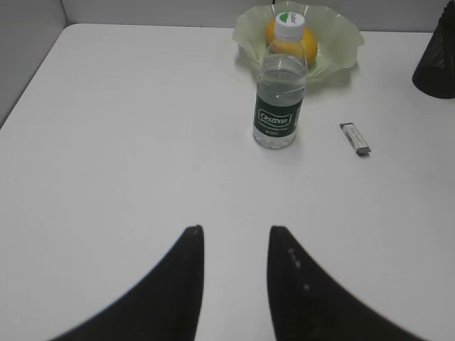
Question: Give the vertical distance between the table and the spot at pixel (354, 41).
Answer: Its height is 1.8 inches.

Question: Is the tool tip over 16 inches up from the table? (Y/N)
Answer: N.

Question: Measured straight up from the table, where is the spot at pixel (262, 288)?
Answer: It's 0.0 inches up.

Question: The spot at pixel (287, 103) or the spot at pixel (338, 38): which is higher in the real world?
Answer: It's the spot at pixel (287, 103).

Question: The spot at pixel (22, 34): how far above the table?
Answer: It's 2.5 inches up.

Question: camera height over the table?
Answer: The camera is at 13.6 inches.

